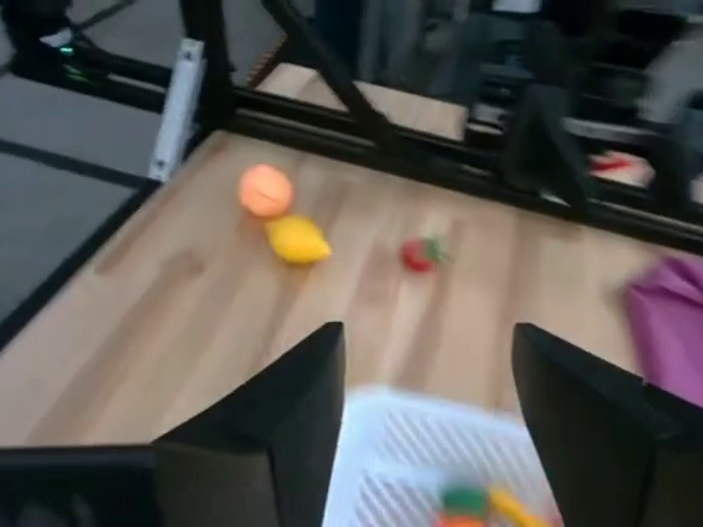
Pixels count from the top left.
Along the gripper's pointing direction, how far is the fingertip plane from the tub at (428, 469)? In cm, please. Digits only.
16.4
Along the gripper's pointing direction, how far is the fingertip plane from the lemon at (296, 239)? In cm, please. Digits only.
31.7
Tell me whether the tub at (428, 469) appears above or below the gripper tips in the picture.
below
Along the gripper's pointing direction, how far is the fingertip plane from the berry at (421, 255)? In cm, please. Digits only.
33.4
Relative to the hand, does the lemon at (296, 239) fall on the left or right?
left
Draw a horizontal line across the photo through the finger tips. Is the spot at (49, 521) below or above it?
below
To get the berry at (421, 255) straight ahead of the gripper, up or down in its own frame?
down
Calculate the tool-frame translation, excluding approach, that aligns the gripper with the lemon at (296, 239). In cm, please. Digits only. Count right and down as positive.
(-10.2, 7.7)
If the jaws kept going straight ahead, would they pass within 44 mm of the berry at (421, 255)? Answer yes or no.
no
